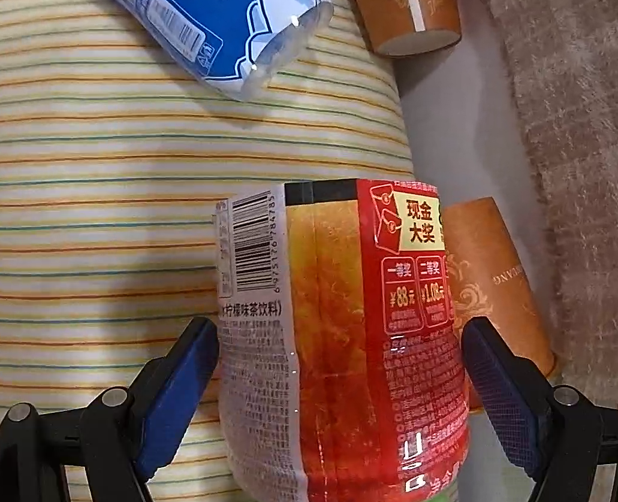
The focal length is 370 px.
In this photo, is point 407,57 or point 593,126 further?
point 407,57

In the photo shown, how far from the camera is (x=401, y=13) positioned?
0.154 m

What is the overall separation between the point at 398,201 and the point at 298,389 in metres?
0.054

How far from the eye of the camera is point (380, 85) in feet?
0.624

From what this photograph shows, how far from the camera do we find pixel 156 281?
0.139m

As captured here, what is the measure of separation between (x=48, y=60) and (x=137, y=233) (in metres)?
0.095

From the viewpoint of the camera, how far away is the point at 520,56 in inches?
5.24

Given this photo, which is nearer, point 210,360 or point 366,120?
point 210,360

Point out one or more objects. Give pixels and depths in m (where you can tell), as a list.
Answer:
- red-labelled cup (342,340): 0.085 m
- orange paper cup (498,292): 0.129 m
- striped cloth (18,214)

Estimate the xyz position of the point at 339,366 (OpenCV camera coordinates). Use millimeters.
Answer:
(7, 28, 85)

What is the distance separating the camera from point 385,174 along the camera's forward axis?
0.604 feet

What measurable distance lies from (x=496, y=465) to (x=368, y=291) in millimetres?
180

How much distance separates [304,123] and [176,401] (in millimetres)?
134

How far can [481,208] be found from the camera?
139 millimetres

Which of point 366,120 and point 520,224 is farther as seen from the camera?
point 366,120

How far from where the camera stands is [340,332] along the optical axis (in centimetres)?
8.6

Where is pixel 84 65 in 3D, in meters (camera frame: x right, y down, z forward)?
(-0.104, -0.080, 0.128)

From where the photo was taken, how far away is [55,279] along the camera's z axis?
12.2cm
